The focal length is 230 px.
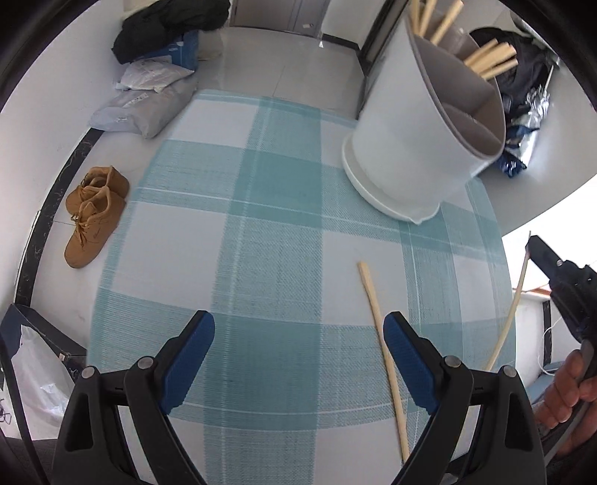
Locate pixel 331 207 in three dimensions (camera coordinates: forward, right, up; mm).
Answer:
(183, 28, 38)

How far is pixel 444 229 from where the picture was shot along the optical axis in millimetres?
211

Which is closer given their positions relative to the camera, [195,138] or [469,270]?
[195,138]

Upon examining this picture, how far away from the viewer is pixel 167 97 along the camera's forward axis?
0.608 metres

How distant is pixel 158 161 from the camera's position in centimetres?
15.9

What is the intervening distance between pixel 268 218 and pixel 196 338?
0.334 feet

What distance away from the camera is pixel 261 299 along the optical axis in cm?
14.3

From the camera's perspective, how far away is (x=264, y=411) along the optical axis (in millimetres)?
116

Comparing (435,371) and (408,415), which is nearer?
(435,371)

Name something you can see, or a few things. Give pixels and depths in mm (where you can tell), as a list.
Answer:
- checked tablecloth (275,238): 161 mm
- black coat (168,25)
- white utensil holder (421,142): 118 mm

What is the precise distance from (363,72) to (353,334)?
1.850 metres

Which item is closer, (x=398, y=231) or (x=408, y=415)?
(x=408, y=415)

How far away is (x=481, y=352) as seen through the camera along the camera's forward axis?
167 millimetres

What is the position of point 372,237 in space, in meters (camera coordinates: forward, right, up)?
(0.182, 0.061, 0.014)

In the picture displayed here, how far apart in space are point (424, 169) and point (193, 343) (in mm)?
170

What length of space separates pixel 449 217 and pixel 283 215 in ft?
0.633

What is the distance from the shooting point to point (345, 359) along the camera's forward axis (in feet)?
0.462

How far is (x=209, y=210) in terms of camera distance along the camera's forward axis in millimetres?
156
